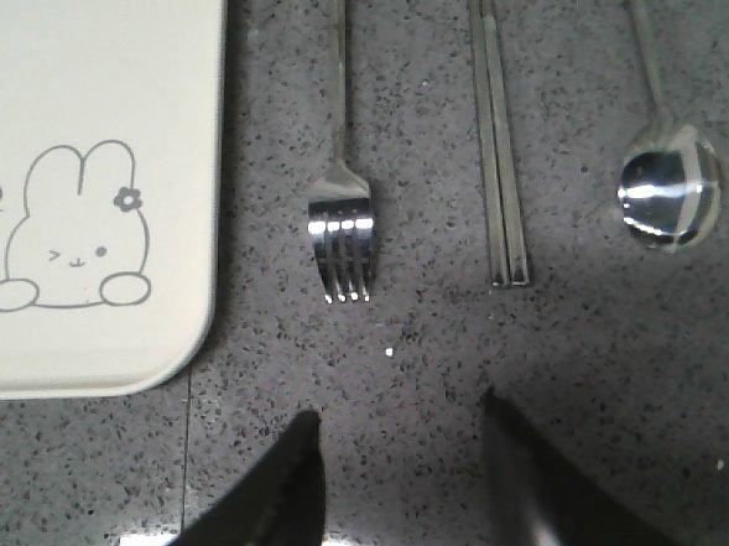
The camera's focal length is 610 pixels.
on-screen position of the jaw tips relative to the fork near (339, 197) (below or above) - below
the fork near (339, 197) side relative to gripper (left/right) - left
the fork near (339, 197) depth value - 232 millimetres
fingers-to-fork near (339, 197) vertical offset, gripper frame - 20 millimetres up
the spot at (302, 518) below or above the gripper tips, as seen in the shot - below
